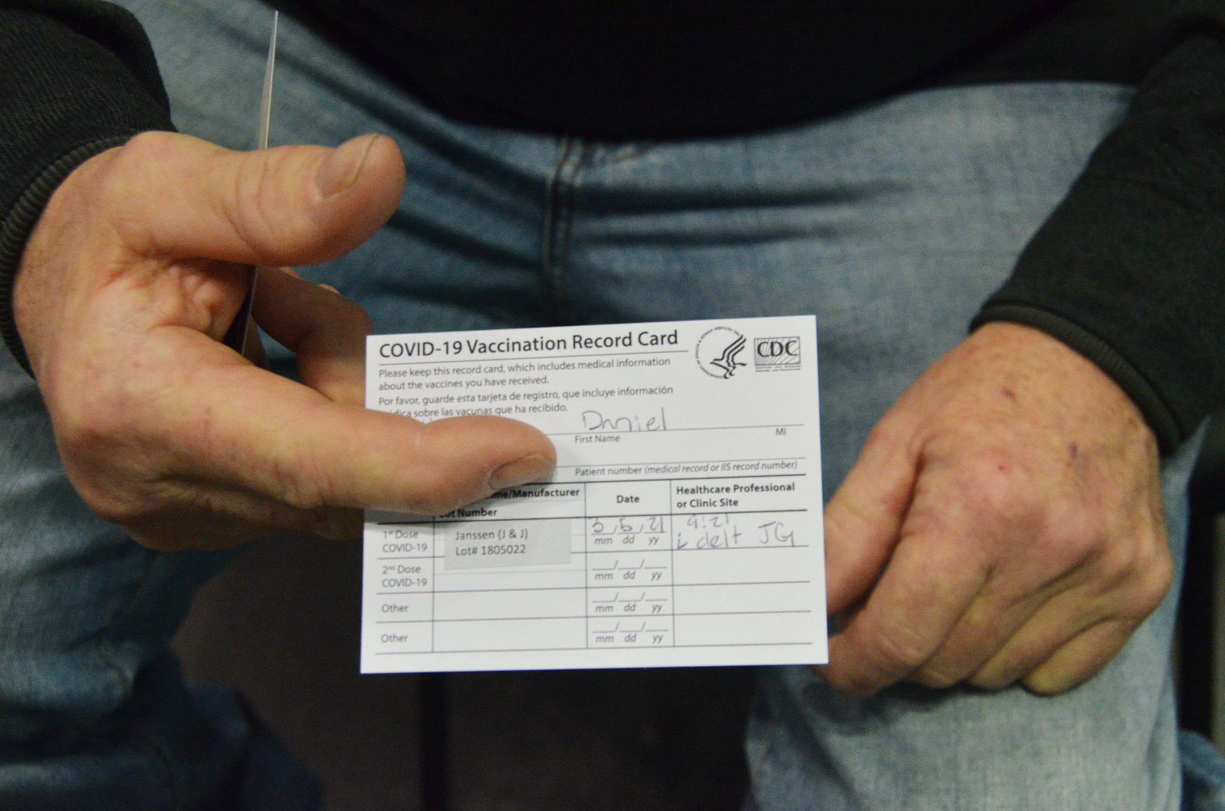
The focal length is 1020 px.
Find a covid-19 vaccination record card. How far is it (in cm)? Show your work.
Pixel: (615, 503)
Endpoints: (365, 551), (817, 460)
Span in the image = sqrt((817 - 365)^2 + (551 - 460)^2) = 461 px
True span ≈ 10.3 cm
Depth = focal length * true span / span in the image = 1020 * 10.3 / 461 = 22.8 cm
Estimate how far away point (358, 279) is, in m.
0.315
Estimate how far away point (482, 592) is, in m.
0.230
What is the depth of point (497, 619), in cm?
23.0
